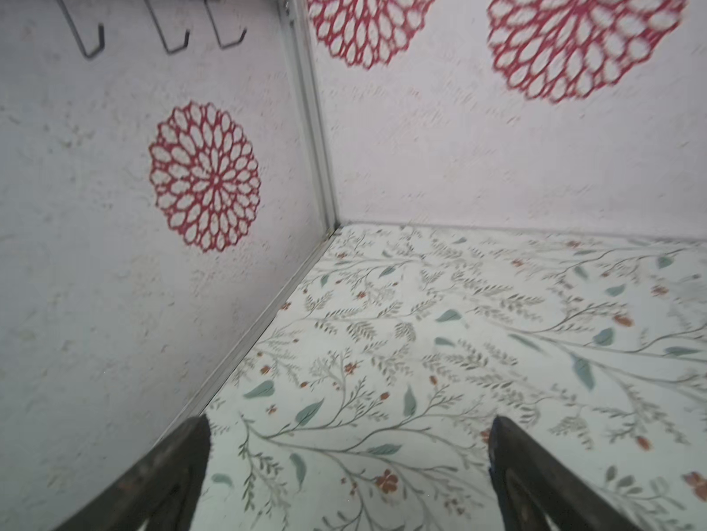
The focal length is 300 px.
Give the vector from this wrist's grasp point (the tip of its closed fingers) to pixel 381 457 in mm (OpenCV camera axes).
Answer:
(25, 96, 148)

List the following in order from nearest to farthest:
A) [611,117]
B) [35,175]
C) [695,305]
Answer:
[35,175] → [695,305] → [611,117]

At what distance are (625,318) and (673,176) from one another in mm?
244

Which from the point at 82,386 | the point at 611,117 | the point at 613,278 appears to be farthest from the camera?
the point at 611,117

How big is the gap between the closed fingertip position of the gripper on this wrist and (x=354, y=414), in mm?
196

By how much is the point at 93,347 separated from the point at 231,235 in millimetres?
190

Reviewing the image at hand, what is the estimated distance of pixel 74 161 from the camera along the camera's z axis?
239 mm

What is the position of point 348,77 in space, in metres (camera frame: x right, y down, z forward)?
(-0.010, -0.295, 0.496)

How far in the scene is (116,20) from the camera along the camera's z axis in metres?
0.251

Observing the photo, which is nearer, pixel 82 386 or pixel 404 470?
pixel 404 470

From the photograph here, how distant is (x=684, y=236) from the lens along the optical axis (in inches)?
17.24

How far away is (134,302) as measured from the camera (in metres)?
0.297

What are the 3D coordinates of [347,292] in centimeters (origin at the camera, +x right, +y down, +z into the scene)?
(-1.1, 3.5, 41.6)

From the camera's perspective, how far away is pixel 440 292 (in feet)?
1.290

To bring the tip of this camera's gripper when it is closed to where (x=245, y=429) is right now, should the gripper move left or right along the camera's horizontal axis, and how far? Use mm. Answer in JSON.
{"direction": "left", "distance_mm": 99}

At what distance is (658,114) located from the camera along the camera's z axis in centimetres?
39.1

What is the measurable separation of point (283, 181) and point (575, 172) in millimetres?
457

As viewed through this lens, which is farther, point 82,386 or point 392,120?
point 392,120

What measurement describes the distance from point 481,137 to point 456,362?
0.342m

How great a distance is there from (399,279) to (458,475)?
23.7 cm

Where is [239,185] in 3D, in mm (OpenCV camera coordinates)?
(-160, -105, 411)

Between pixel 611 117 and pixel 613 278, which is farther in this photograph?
pixel 611 117

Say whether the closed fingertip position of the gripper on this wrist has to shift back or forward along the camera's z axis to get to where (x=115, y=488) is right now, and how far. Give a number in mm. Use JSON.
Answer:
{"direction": "back", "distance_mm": 37}

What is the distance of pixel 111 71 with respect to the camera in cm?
25.4

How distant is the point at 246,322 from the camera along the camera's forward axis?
44.9cm

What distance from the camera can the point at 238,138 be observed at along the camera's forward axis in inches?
15.73

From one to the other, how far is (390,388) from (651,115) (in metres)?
0.470
